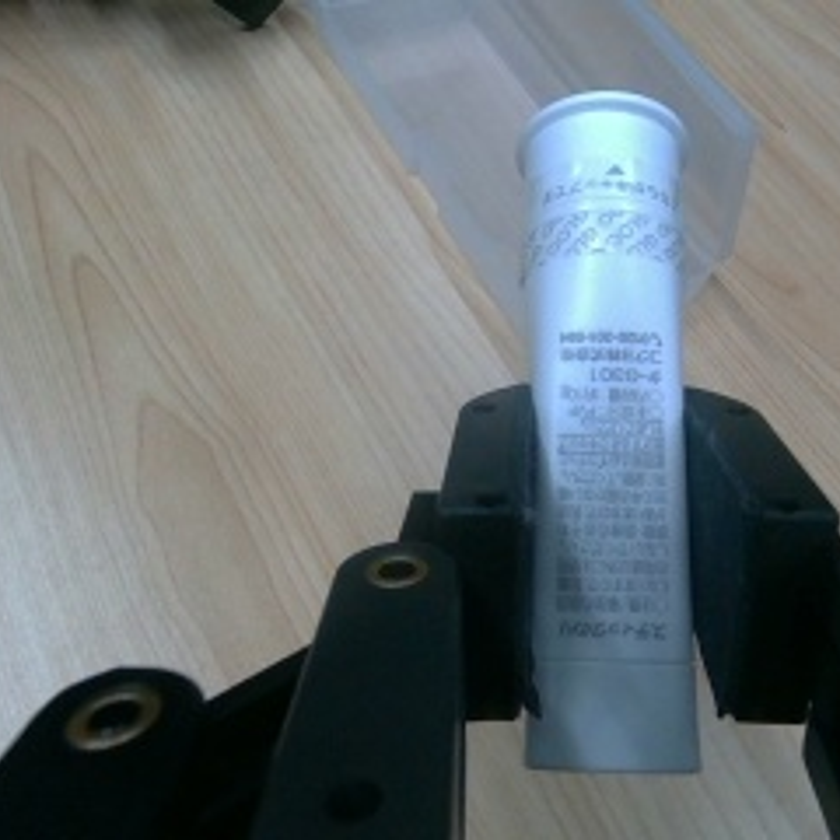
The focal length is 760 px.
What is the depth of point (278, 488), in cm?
21.8
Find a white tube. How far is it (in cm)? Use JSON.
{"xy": [610, 435], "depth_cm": 9.6}
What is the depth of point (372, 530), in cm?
21.7
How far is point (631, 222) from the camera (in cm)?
10.8
